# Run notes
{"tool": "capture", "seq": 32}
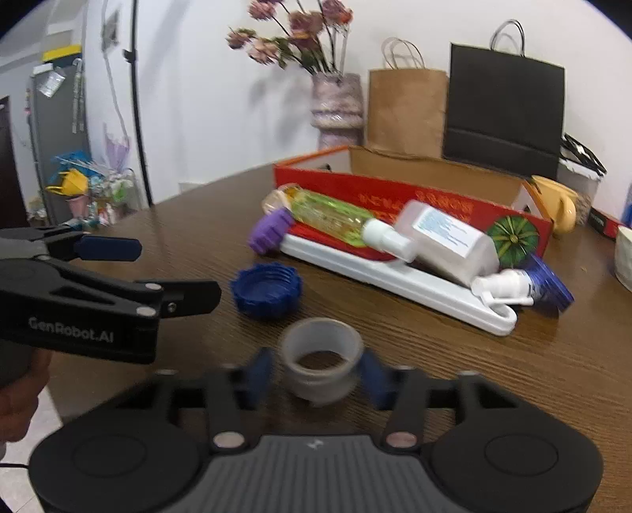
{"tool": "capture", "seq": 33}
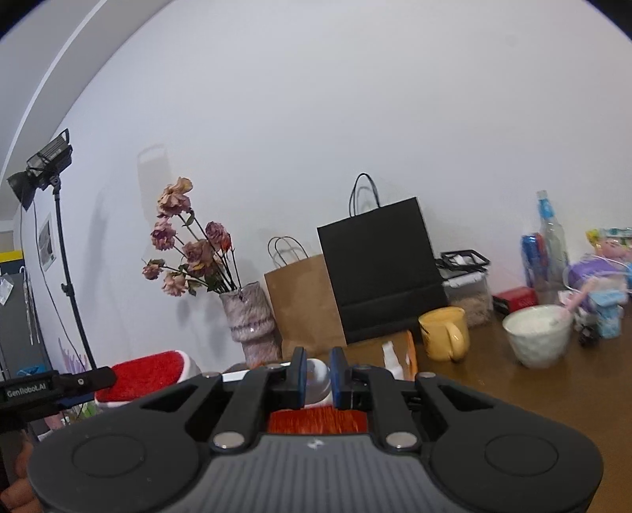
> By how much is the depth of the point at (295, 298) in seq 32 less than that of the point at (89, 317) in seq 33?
1.098 metres
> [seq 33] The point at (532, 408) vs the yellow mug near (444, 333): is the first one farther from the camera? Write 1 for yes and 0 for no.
0
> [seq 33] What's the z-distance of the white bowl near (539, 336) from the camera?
0.321 metres
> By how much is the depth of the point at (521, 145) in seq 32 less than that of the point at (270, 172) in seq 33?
0.391 metres
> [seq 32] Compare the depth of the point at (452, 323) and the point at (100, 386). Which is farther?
the point at (452, 323)
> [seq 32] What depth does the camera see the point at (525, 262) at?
0.216 metres
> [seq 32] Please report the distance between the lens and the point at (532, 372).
0.161 metres
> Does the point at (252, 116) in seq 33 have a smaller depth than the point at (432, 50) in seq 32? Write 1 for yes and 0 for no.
0
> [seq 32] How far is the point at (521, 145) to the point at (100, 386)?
0.708 metres
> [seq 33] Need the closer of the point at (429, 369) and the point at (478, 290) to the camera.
the point at (429, 369)
